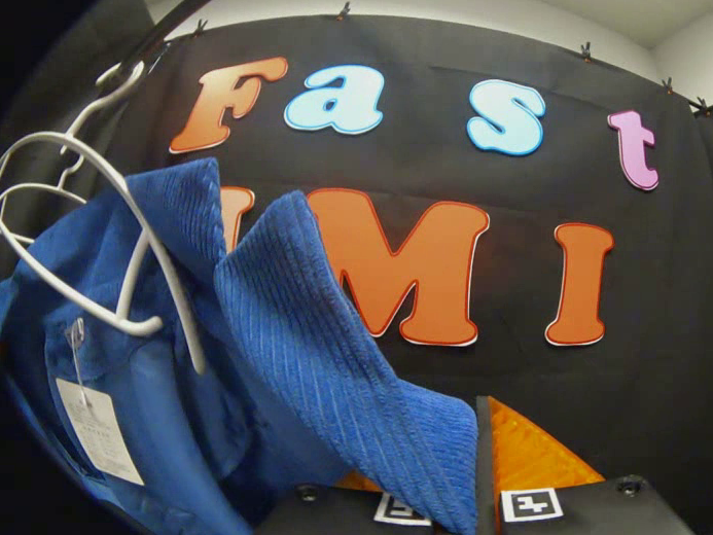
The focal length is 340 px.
From the camera's point of view, which is nearer: the point at (372, 79) or the point at (520, 246)?
The point at (520, 246)
Ranking the point at (566, 272) and the point at (614, 28) by distance from the camera, which comes out farther?
The point at (614, 28)
What's the distance to the point at (633, 470) from the camera position?
48.1 cm
